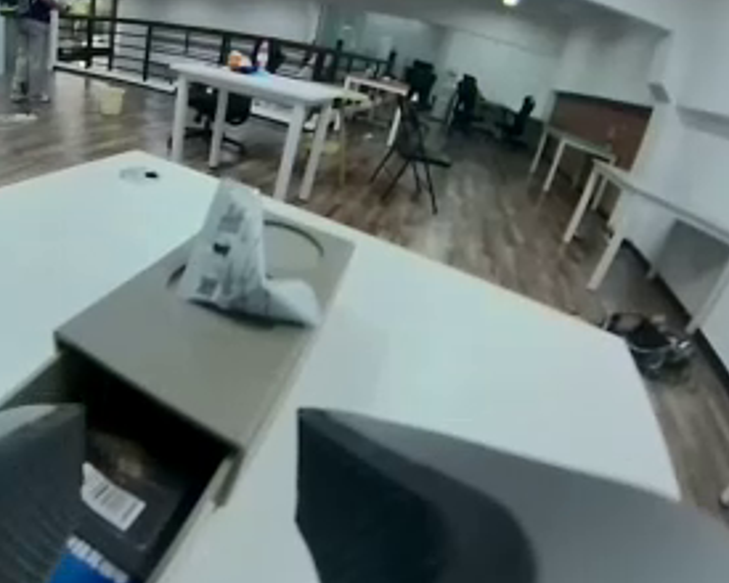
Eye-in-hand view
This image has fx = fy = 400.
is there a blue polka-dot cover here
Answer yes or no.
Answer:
no
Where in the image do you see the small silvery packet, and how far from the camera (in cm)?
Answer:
234,263, 22.1 centimeters
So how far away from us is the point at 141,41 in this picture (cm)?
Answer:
Roughly 414.7 centimeters from the viewpoint.
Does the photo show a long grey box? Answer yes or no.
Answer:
yes
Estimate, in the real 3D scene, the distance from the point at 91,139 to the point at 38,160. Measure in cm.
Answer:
Looks like 63.6 centimeters.
